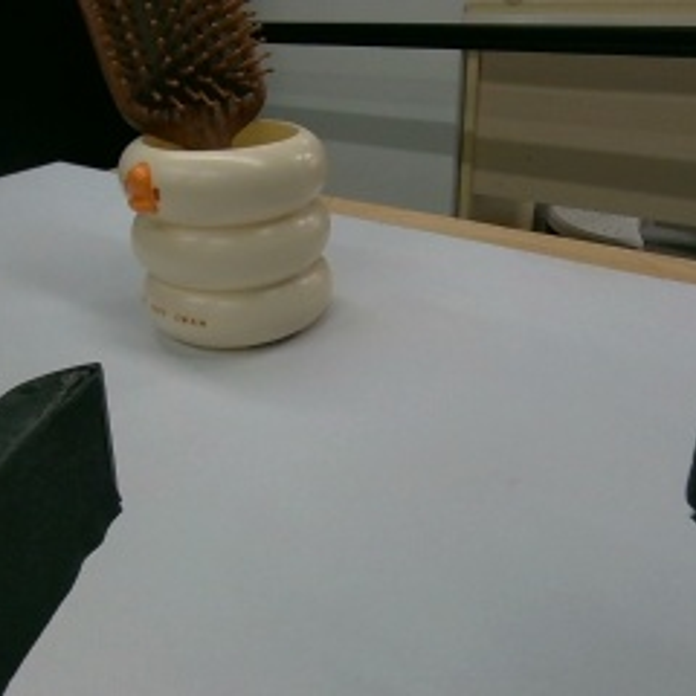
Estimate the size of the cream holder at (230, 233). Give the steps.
Actual size ≈ 9.8 cm
Edge pixels: (134, 251), (329, 222)
Size in pixels = √((329 − 134)² + (251 − 222)²) = 197 px
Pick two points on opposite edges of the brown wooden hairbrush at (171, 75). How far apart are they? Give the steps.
Actual size ≈ 7.7 cm
Edge pixels: (105, 75), (262, 75)
Size in pixels = 262 − 105 = 157 px
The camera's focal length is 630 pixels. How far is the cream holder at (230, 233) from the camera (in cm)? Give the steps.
Distance from the camera = focal length × actual size / size in pixels = 630 × 9.8 / 197 = 31.3 cm
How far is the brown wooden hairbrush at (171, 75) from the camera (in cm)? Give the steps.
Distance from the camera = focal length × actual size / size in pixels = 630 × 7.7 / 157 = 30.9 cm
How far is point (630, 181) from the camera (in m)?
1.35
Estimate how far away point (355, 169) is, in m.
1.68
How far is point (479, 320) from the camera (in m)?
0.35
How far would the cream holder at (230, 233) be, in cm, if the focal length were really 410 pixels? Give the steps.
Distance from the camera = focal length × actual size / size in pixels = 410 × 9.8 / 197 = 20.4 cm
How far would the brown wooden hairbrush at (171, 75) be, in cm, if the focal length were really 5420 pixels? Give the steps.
Distance from the camera = focal length × actual size / size in pixels = 5420 × 7.7 / 157 = 265.8 cm
